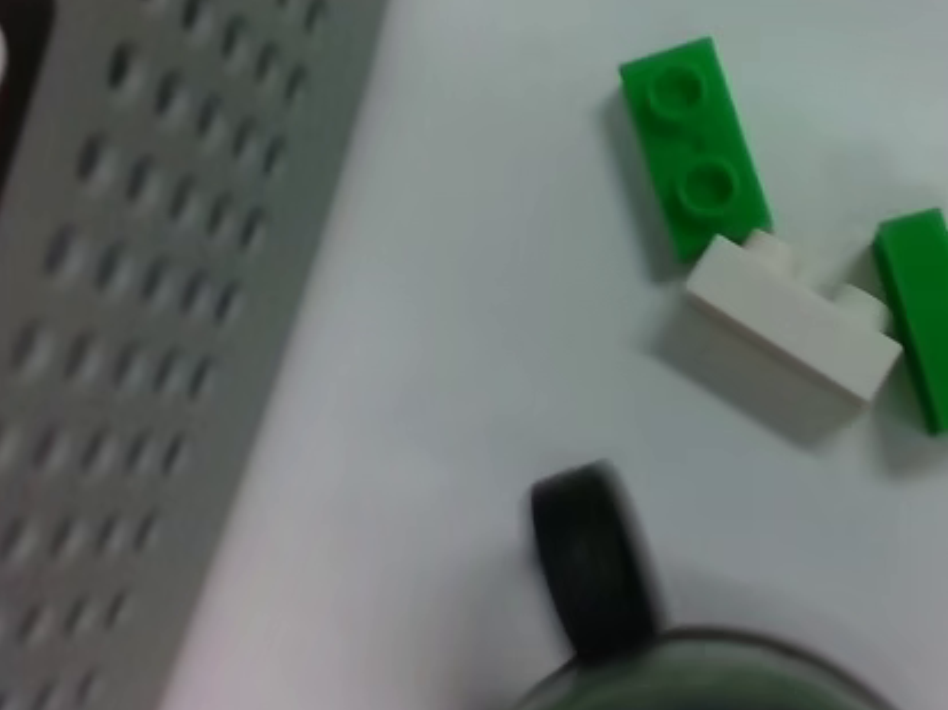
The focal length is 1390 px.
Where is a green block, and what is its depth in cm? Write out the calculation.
Position in the image: (708, 191)
Edges: (662, 54), (722, 234)
Span in pixels = √((722 - 662)² + (234 - 54)²) = 190 px
Actual span ≈ 3.1 cm
Depth = focal length · actual span / span in pixels = 1390 · 3.1 / 190 = 22.7 cm
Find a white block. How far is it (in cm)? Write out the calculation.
Position in the image: (749, 287)
Edges: (706, 253), (892, 366)
Span in pixels = √((892 - 706)² + (366 - 253)²) = 218 px
Actual span ≈ 3.2 cm
Depth = focal length · actual span / span in pixels = 1390 · 3.2 / 218 = 20.4 cm
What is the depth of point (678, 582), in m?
0.21
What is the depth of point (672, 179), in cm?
21.8
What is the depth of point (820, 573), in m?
0.21
